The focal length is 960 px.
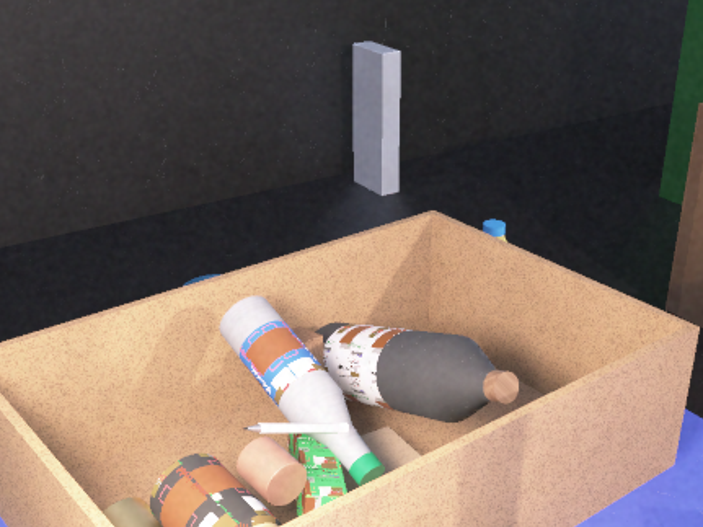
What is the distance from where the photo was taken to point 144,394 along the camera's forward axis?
1.047 meters

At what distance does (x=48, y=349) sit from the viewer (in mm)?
958

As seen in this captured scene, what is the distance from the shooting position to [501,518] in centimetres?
84.7

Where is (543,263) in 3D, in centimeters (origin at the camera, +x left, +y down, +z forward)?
(-21.9, 0.0, 109.3)

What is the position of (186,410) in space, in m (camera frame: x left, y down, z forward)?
(0.186, 0.166, 1.090)

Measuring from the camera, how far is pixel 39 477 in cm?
78.3

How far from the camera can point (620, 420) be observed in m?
0.919

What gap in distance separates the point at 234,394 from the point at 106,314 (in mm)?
204

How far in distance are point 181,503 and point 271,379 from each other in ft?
0.663

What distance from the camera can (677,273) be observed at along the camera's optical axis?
2712 millimetres

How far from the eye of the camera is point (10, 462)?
0.854m

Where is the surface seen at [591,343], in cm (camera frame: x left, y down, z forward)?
(-26.8, 8.9, 106.5)

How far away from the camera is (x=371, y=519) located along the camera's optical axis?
733 millimetres

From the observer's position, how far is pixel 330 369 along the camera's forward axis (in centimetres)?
107.4
